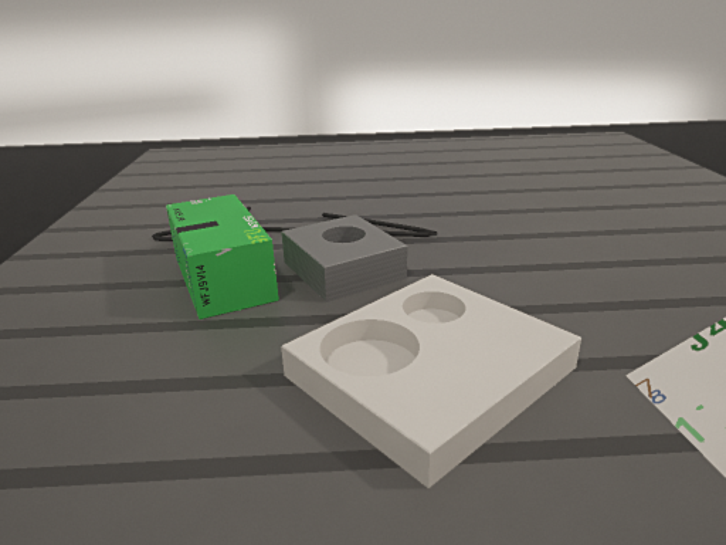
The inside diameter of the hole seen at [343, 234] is 0.027m.
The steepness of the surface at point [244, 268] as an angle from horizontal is 90°.
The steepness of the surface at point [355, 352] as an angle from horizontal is 0°.
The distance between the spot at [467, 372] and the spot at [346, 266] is 0.106m.
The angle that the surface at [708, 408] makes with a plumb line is 59°.
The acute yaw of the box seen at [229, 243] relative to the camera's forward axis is 24°.
